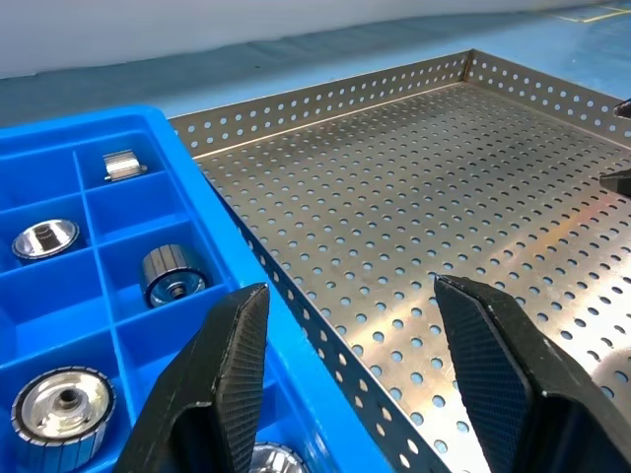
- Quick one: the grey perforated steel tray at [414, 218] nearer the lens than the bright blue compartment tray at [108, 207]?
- no
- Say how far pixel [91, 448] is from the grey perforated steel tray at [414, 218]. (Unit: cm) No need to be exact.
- 25 centimetres
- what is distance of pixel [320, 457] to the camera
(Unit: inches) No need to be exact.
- 5 inches
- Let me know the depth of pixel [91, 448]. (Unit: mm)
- 149 millimetres
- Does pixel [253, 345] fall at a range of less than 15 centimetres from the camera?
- yes
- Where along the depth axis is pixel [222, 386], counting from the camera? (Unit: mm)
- 66 millimetres
